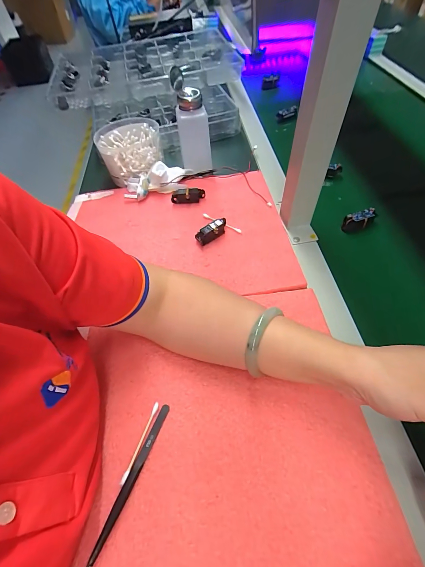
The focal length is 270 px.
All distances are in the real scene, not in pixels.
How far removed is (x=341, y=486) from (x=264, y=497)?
0.218 ft

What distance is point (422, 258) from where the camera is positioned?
62.5 centimetres

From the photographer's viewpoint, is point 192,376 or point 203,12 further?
point 203,12

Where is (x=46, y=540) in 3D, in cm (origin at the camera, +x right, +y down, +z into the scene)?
(-10.9, 16.8, 17.9)

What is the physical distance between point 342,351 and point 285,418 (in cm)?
9.6

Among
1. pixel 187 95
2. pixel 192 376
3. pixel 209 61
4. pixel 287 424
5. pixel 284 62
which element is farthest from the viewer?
pixel 284 62

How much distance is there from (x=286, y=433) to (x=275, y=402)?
29mm

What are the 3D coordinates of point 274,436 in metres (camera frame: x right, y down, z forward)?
(0.060, 0.147, 0.263)

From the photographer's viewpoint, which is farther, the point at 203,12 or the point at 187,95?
the point at 203,12

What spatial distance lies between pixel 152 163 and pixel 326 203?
382mm

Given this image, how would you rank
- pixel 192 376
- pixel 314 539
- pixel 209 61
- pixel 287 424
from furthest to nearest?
pixel 209 61 > pixel 192 376 > pixel 287 424 > pixel 314 539

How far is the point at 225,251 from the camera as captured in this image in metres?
0.400

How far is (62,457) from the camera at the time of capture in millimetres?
210

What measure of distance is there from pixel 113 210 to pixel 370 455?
477 mm

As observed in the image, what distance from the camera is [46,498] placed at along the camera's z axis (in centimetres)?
19.1

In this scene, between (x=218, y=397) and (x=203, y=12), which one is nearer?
(x=218, y=397)

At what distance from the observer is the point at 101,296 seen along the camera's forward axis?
0.241 m

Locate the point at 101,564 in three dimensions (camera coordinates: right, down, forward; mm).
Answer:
(-89, 225, 220)

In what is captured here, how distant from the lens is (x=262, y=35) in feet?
2.370

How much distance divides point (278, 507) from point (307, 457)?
1.83 inches

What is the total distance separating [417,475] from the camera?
0.243 metres

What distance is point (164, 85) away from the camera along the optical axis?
0.641 meters

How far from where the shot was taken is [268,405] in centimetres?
27.9
